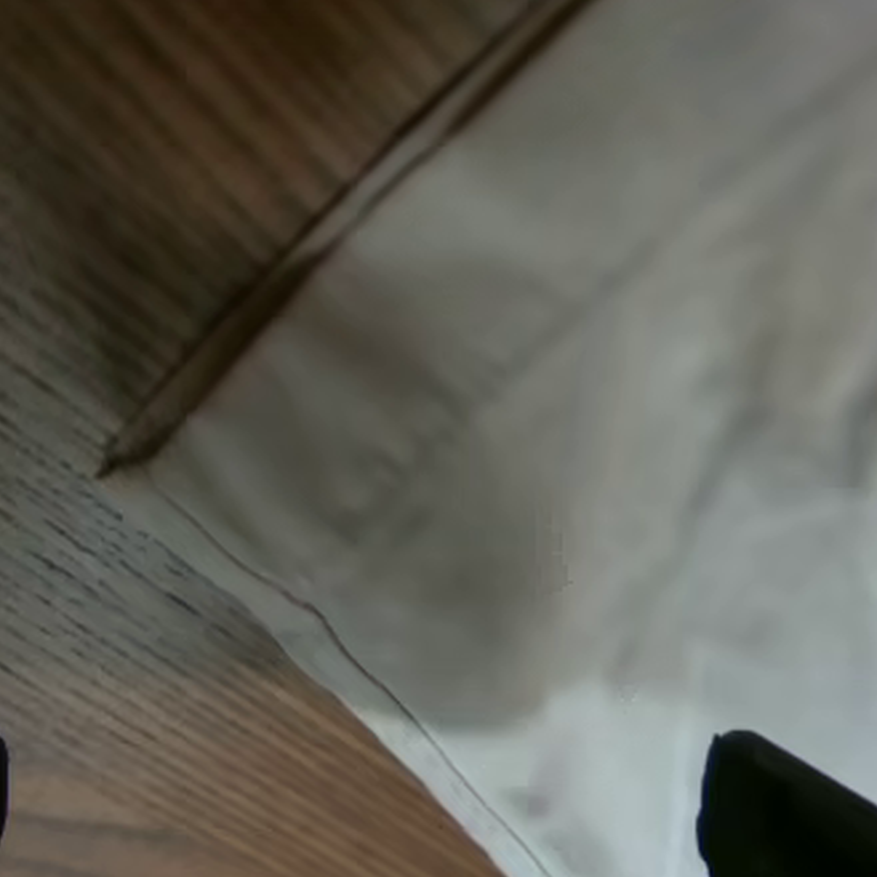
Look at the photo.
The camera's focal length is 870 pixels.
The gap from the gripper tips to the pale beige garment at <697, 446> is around 2.9 in.
